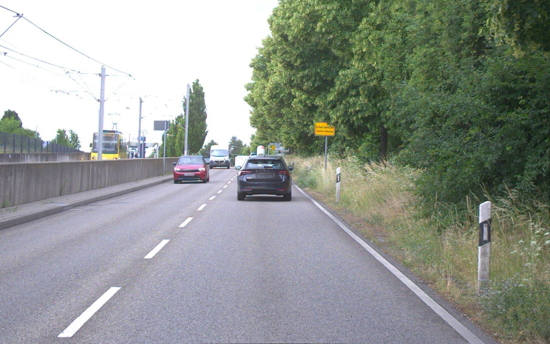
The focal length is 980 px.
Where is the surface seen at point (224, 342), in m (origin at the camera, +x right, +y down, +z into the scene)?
(-0.40, 1.42, 8.05)

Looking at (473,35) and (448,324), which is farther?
(473,35)

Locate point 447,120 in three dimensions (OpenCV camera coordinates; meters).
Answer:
(3.18, -0.87, 17.97)

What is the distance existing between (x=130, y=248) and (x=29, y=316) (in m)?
6.52

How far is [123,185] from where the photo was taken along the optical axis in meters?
40.6

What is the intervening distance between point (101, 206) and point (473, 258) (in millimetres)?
16621

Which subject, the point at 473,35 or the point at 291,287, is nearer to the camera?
the point at 291,287

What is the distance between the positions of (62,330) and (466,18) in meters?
10.8

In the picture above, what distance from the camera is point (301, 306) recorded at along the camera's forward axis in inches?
391

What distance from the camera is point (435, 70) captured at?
1802 cm

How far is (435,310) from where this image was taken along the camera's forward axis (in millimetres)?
9896

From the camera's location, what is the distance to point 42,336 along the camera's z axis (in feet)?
27.6

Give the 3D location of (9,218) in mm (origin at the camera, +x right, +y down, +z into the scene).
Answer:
(-5458, 1028, 20326)

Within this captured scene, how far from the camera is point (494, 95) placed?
16.2m

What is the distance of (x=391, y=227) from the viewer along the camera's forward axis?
20978 millimetres

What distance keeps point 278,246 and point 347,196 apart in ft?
48.0

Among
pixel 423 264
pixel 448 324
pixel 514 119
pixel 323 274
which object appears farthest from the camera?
pixel 514 119

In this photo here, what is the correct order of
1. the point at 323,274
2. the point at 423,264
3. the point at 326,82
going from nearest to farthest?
the point at 323,274 → the point at 423,264 → the point at 326,82

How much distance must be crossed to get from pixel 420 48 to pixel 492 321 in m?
10.8

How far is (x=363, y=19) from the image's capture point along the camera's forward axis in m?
22.6

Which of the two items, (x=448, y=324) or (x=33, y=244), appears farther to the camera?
(x=33, y=244)

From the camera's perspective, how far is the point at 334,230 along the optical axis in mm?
19721

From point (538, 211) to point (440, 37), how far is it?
496 centimetres
